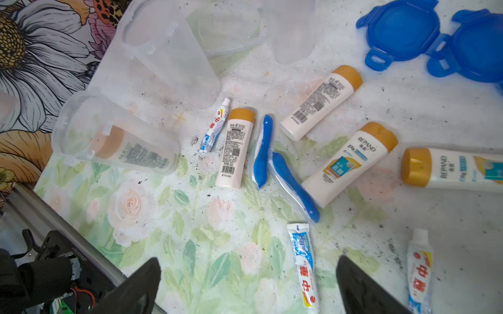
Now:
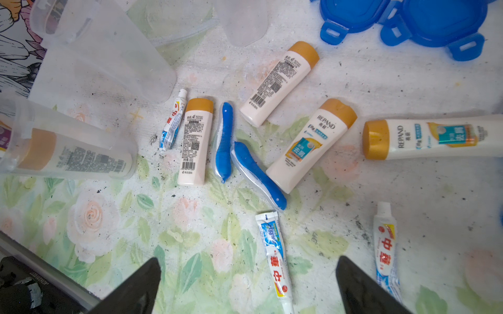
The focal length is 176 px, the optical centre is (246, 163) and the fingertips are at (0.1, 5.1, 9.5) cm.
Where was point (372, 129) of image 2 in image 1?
[413, 156]
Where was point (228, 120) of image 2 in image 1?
[268, 131]
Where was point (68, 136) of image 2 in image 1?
[132, 134]
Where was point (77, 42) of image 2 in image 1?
[155, 54]
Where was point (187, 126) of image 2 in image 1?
[230, 133]
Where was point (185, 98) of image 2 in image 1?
[228, 107]
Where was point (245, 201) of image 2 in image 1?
[277, 209]
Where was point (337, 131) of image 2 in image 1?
[378, 154]
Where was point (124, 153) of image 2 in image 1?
[169, 151]
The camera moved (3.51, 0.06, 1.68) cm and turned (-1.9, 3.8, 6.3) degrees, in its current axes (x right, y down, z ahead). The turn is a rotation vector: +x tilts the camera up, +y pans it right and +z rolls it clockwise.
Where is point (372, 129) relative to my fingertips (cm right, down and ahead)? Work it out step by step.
Match in image 1: (413, 156)
Lens distortion: small
Corrected for the turn = (413, 156) rotated by (1.9, -3.8, -6.3) degrees = (391, 134)
Disparity in x = 391 - 372 = 19 px
Pixels from centre = 391 - 246 = 145 px
Depth = (focal length * move right - pixels from centre * move ahead) / disparity = (176 * 3.51 - 145 * 1.68) / 19 = (617.76 - 243.6) / 19 = 374.16 / 19 = 19.7 cm
Right of the camera ≈ 14.1 cm
Down from the camera ≈ -3.6 cm
From the fingertips = (right, down, depth) - fingertips = (14.1, -3.6, 19.7) - (0.1, 5.1, 9.5) = (14.0, -8.7, 10.2) cm
Between the fingers? no
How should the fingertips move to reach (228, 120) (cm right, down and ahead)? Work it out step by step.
Match in image 1: (268, 131)
Lens distortion: small
Corrected for the turn = (268, 131) rotated by (1.9, -3.8, -6.3) degrees = (252, 124)
Disparity in x = 252 - 228 = 24 px
Pixels from centre = 252 - 246 = 6 px
Depth = (focal length * move right - pixels from centre * move ahead) / disparity = (176 * 3.51 - 6 * 1.68) / 24 = (617.76 - 10.08) / 24 = 607.68 / 24 = 25.3 cm
Right of the camera ≈ -2.6 cm
Down from the camera ≈ -5.8 cm
From the fingertips = (right, down, depth) - fingertips = (-2.6, -5.8, 25.3) - (0.1, 5.1, 9.5) = (-2.7, -10.9, 15.8) cm
Between the fingers? no
